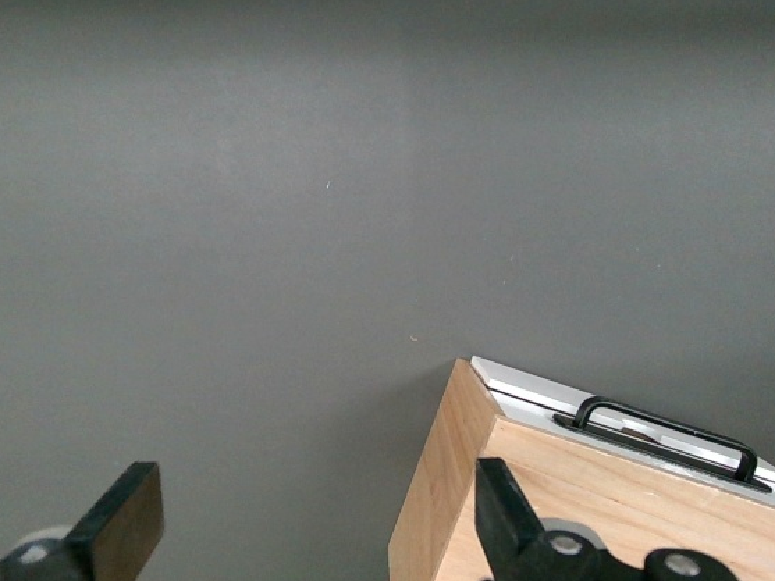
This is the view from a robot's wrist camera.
Prompt: How much do the fingers need to go left or right to get in line with the handle located at <674, 427>? Roughly is fine.
Response: right 30 cm

Prompt: how far ahead of the gripper tips is the handle located at <674, 427> along its axis
Roughly is fine.
Response: 31 cm

